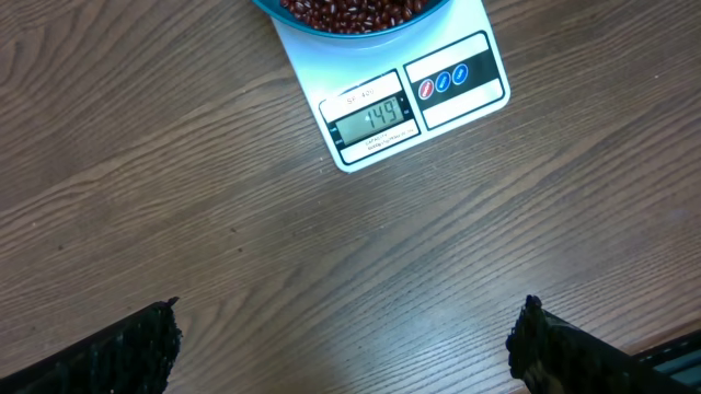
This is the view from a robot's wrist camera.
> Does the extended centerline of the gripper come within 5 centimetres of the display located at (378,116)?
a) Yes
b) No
a
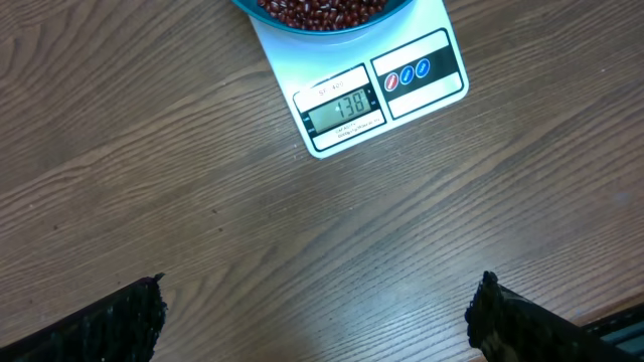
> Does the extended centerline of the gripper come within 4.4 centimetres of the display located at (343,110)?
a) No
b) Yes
b
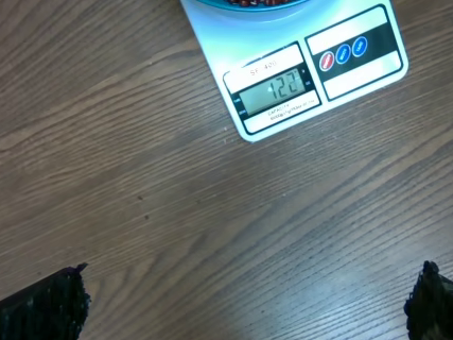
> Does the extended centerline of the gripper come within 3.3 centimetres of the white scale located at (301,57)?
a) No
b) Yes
a
